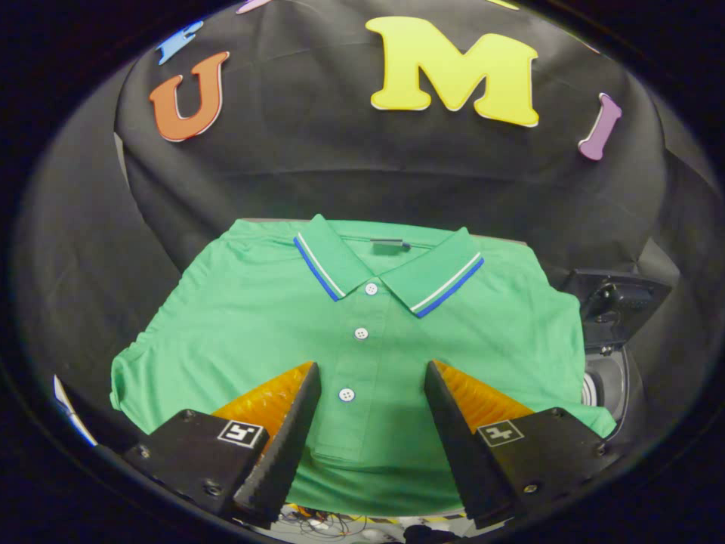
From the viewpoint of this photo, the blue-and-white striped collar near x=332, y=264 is 0.239 meters away.
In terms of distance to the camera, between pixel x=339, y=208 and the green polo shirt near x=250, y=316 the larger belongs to pixel x=339, y=208.
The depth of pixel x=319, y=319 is 0.199 meters.
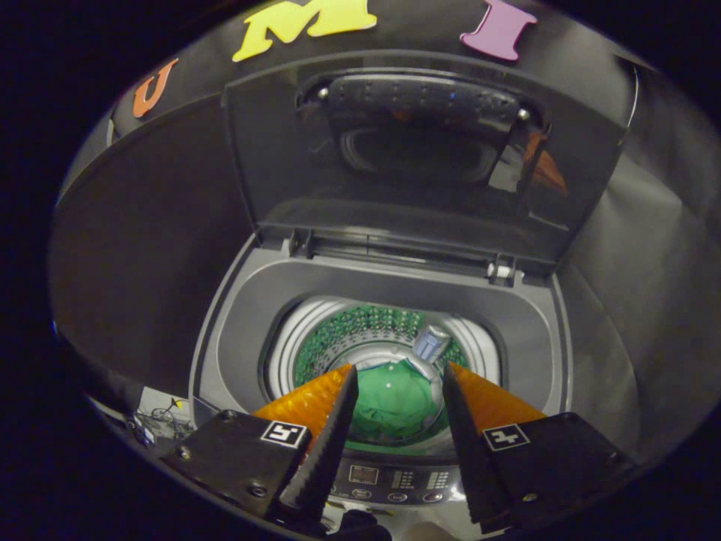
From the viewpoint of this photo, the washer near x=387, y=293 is 0.295 meters away.
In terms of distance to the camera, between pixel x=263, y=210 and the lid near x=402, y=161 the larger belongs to pixel x=263, y=210.
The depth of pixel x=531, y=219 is 0.213 meters.
